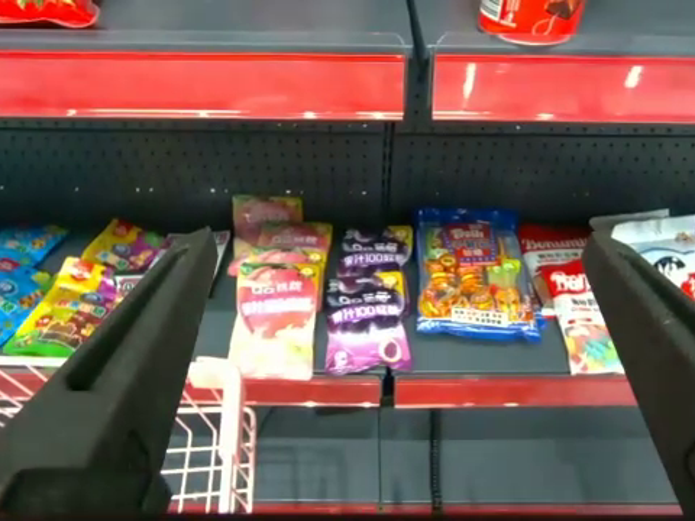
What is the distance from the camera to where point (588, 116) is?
301mm

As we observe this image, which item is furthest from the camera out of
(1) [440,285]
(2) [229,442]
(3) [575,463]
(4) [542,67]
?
(3) [575,463]

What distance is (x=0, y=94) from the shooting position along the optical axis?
31.9 centimetres

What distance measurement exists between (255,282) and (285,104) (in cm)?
37.5

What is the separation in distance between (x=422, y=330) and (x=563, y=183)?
13.30 inches

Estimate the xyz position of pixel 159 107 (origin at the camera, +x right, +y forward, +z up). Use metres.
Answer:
(-0.122, 0.314, 0.099)

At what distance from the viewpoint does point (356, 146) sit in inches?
26.79

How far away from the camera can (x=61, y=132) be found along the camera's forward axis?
0.677 metres

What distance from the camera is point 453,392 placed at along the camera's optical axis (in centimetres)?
59.3

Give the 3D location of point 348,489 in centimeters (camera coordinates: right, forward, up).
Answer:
(0.3, 85.4, -42.1)

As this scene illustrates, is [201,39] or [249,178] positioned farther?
[249,178]

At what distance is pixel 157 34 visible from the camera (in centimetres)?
31.1

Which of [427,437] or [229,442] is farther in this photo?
[427,437]

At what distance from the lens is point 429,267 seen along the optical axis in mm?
668

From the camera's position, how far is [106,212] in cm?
77.2

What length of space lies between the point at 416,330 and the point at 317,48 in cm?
40.8

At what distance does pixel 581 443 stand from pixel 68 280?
960 millimetres

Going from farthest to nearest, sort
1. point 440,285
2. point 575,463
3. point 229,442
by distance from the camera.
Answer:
point 575,463 → point 440,285 → point 229,442

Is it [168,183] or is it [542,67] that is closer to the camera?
[542,67]

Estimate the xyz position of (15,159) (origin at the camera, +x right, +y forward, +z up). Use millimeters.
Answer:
(-483, 709, 146)

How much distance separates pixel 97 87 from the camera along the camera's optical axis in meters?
0.312

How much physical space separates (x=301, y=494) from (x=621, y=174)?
763 millimetres

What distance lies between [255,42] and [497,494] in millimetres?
876
